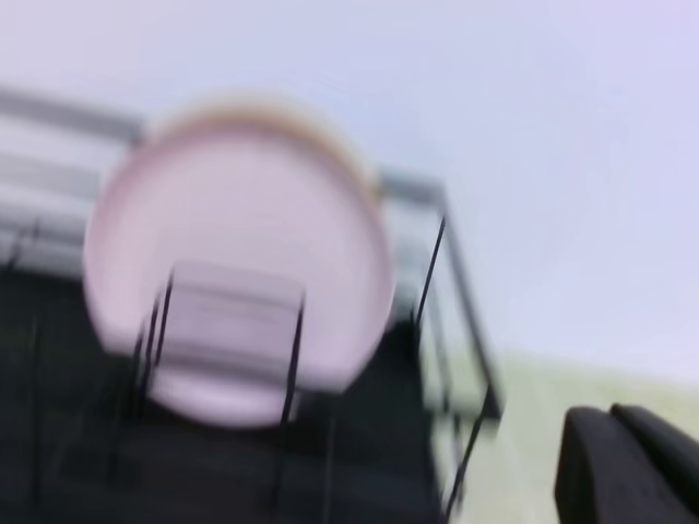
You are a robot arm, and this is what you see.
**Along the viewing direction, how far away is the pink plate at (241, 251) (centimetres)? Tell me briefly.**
I'd estimate 41.3 cm.

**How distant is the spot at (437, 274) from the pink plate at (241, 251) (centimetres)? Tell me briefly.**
Roughly 22.9 cm in a straight line.

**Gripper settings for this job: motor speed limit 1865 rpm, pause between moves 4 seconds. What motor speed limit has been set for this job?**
The motor speed limit is 1865 rpm.

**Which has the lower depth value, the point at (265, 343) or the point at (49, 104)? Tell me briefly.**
The closer one is the point at (265, 343).

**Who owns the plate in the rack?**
Can't tell from the photo.

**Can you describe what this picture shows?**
A blurry view of a dark wire rack holding an upright pink plate with a tan rim showing behind it, against a pale wall, with part of a dark gripper at the lower right.

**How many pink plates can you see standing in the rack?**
There is one pink plate in the rack.

